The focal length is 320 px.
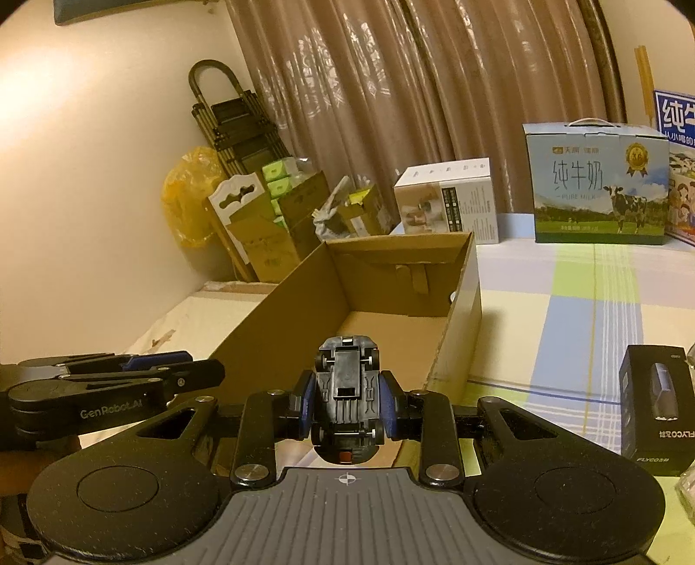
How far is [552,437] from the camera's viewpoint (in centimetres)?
6.3

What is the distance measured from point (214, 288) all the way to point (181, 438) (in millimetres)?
1590

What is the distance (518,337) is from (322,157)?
165.6 cm

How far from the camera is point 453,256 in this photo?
373 mm

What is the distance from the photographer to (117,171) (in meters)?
1.166

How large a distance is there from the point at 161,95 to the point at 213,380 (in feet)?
5.855

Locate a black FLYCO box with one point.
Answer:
[656,404]

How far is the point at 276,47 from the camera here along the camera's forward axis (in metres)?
1.400

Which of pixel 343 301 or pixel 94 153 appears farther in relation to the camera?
pixel 94 153

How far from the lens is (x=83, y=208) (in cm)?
107.2

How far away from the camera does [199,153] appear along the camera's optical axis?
136.8 centimetres

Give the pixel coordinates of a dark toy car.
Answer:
(348,374)

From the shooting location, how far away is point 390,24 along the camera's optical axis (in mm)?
1061

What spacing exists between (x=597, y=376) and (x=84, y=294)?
1.729 metres

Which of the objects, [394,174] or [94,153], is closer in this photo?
[94,153]

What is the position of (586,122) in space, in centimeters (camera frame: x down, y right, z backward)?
(-31.1, 41.7, -38.6)

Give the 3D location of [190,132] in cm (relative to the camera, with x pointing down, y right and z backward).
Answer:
(-90.7, -84.7, -143.6)

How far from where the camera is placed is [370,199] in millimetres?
1131

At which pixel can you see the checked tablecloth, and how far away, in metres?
(565, 304), 0.374 metres

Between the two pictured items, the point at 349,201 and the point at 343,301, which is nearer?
the point at 343,301
